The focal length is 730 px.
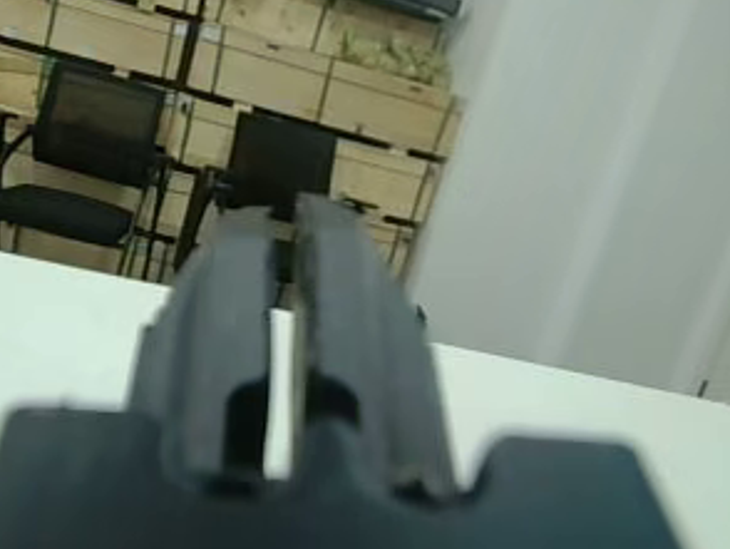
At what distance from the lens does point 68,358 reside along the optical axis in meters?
0.444

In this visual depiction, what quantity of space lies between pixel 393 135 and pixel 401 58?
30.8cm

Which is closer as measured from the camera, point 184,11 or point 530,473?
point 530,473

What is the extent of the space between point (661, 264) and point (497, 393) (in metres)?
2.345

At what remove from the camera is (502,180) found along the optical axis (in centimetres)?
272.2

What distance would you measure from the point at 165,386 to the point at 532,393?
1.946ft

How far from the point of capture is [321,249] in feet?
0.323

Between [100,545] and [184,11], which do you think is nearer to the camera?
[100,545]

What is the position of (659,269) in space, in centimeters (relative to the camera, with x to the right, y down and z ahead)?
(104.2, -1.6, 275.8)

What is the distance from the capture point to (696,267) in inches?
109.14

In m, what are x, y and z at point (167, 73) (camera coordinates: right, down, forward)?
(-0.789, -0.808, 2.876)

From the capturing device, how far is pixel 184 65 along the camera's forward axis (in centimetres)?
287.2

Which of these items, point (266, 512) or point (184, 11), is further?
point (184, 11)

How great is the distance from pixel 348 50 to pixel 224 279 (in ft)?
9.457

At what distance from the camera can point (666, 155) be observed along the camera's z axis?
268.2cm

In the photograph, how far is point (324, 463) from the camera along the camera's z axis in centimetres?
6.5

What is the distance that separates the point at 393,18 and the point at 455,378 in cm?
258.6

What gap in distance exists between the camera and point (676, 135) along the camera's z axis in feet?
8.779

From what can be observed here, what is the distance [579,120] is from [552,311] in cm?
69.1

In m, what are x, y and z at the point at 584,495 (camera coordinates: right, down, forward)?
(0.018, 0.019, 0.064)

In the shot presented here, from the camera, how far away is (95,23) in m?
2.801
